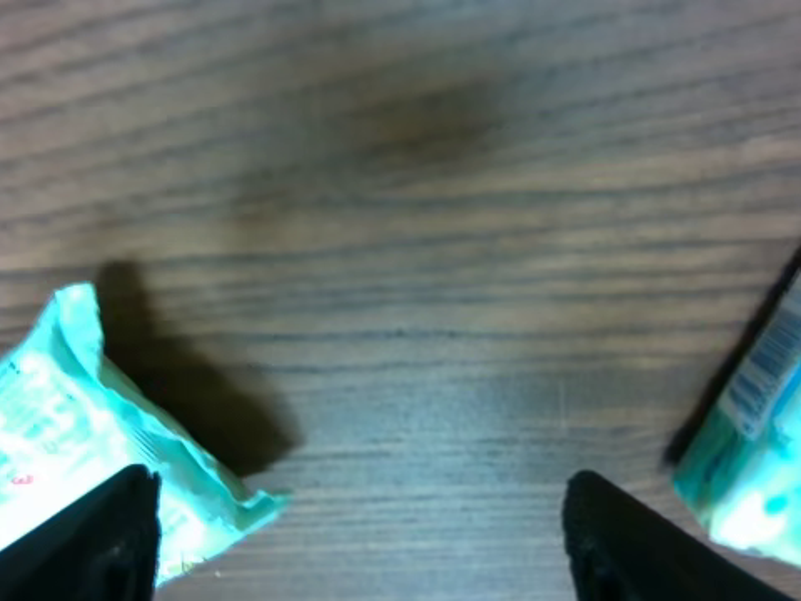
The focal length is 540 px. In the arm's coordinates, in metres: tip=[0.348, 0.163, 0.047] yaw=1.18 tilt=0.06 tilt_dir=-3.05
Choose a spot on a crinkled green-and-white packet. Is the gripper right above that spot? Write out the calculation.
Crinkled green-and-white packet: pixel (52, 423)
Spot straight below the gripper: (381, 357)
Error right in the picture ≈ -0.077 m
Error up in the picture ≈ -0.007 m
Picture right, in the arm's axes = (cos(yaw), sin(yaw)) = (cos(1.18), sin(1.18)) = (0.381, 0.925)
Picture up, in the arm's axes = (-sin(yaw), cos(yaw)) = (-0.925, 0.381)
Move = error right × picture right + error up × picture up = -0.077 × (0.381, 0.925) + (-0.007) × (-0.925, 0.381) = (-0.023, -0.074) m
Target = tip + move = (0.348, 0.163) + (-0.023, -0.074) = (0.325, 0.089) m
Length of the move = √((-0.023)² + (-0.074)²) = 0.077 m
Lined up (within 0.02 m)? 0.077 ≥ 0.02, so no
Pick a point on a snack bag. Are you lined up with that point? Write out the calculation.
Snack bag: pixel (798, 464)
Spot straight below the gripper: (381, 357)
Error right in the picture ≈ 0.093 m
Error up in the picture ≈ -0.011 m
Picture right, in the arm's axes = (cos(yaw), sin(yaw)) = (cos(1.18), sin(1.18)) = (0.381, 0.925)
Picture up, in the arm's axes = (-sin(yaw), cos(yaw)) = (-0.925, 0.381)
Move = error right × picture right + error up × picture up = 0.093 × (0.381, 0.925) + (-0.011) × (-0.925, 0.381) = (0.046, 0.082) m
Target = tip + move = (0.348, 0.163) + (0.046, 0.082) = (0.394, 0.245) m
Length of the move = √(0.046² + 0.082²) = 0.094 m
Lined up (within 0.02 m)? 0.094 ≥ 0.02, so no
